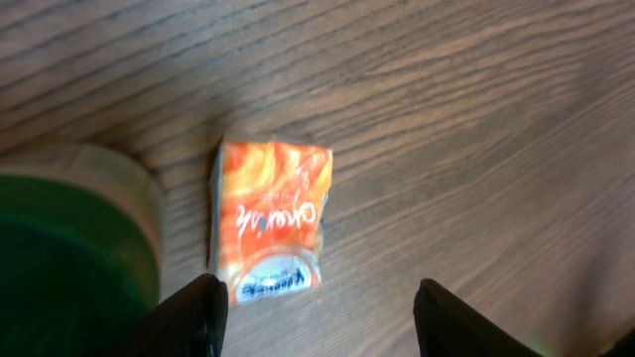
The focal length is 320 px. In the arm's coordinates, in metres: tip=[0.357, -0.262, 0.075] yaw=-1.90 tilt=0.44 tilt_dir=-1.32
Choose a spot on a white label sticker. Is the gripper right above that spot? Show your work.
White label sticker: at (279, 277)
Where the gripper would land: (273, 230)
Offset right in the picture ≈ 0.001 m
Offset up in the picture ≈ -0.022 m
Picture right, in the arm's axes = (cos(yaw), sin(yaw)) = (cos(-1.90), sin(-1.90)) = (-0.323, -0.946)
Picture up, in the arm's axes = (-sin(yaw), cos(yaw)) = (0.946, -0.323)
Move = offset right × picture right + offset up × picture up = 0.001 × (-0.323, -0.946) + (-0.022) × (0.946, -0.323) = (-0.021, 0.006) m
Target = tip + move = (0.357, -0.262) + (-0.021, 0.006) = (0.336, -0.256) m
Length of the move = √((-0.021)² + 0.006²) = 0.022 m
Lined up (within 0.02 m)? 0.022 ≥ 0.02, so no
